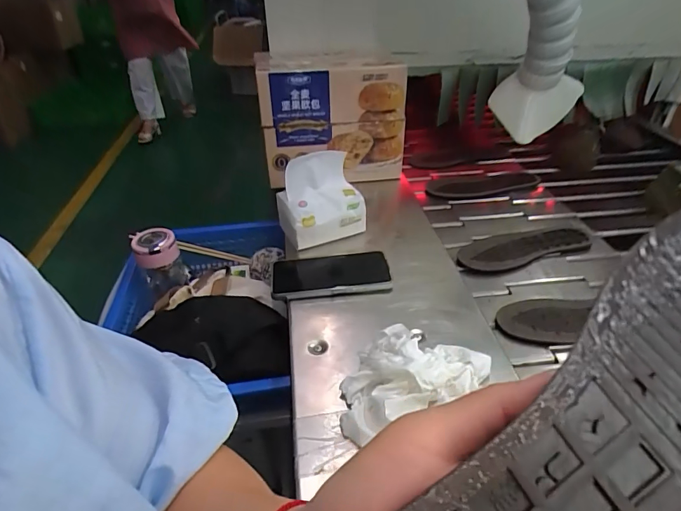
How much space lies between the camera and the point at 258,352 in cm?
53.4

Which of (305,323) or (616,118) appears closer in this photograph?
(305,323)

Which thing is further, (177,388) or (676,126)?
(676,126)

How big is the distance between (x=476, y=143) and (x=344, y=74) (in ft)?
1.841

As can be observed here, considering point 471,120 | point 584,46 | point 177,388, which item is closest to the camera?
point 177,388

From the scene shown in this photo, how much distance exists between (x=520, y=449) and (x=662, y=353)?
0.199ft

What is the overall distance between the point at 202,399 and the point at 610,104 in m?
1.181

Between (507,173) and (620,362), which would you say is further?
(507,173)

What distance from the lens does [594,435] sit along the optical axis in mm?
131

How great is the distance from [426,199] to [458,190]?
0.077 m

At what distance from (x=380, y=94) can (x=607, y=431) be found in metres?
0.697

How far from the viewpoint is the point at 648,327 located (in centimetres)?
14.4

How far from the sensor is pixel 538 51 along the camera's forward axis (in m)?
0.741

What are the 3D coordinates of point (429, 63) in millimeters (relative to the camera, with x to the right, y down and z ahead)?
(208, -447, 980)

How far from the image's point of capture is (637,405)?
0.134 meters

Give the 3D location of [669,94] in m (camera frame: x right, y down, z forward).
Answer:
(0.840, -0.412, 1.072)

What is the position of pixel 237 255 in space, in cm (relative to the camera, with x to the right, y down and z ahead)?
(-20.6, -0.1, 83.5)

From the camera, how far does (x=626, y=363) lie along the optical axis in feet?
0.457

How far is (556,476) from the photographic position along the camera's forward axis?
0.127 metres

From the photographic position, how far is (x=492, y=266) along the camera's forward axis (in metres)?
0.690

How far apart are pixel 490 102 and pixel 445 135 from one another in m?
0.284

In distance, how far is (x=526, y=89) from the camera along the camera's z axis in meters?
0.803

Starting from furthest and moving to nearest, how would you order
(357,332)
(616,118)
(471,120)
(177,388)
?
(471,120) → (616,118) → (357,332) → (177,388)
